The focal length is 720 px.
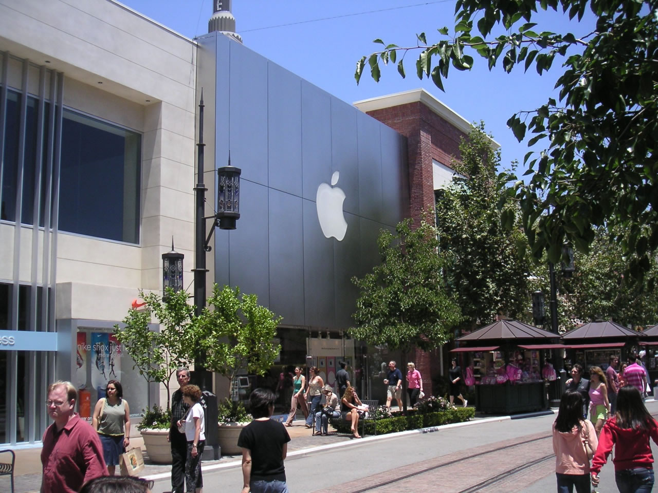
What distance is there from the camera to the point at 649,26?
5668 mm

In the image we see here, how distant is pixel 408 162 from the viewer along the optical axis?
31281 mm

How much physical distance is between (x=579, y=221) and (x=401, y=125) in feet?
88.6

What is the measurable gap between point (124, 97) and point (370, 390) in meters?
14.7

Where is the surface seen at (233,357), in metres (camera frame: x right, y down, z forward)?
(-1.99, 2.31, 14.84)

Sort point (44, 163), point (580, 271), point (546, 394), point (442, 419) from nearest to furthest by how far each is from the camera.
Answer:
1. point (44, 163)
2. point (442, 419)
3. point (546, 394)
4. point (580, 271)

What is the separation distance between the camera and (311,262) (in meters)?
24.6

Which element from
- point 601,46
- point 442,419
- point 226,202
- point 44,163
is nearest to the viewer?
point 601,46

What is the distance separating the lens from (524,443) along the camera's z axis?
52.9 ft

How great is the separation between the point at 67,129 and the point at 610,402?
15.1m

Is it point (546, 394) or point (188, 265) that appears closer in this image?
point (188, 265)

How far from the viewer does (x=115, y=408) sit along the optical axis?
34.1 ft

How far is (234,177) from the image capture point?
49.2 ft

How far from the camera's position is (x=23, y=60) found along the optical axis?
689 inches

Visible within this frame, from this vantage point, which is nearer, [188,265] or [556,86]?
[556,86]

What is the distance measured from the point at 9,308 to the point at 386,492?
10.6 metres

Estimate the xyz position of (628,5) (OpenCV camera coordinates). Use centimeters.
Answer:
(229, -184, 546)

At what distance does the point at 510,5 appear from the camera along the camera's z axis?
550 centimetres

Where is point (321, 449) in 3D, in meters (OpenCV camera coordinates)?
(-0.17, 4.56, 16.03)

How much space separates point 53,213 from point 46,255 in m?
1.08

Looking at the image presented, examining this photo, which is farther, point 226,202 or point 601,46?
point 226,202

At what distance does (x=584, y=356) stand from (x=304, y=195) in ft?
52.6

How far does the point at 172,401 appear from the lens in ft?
34.6
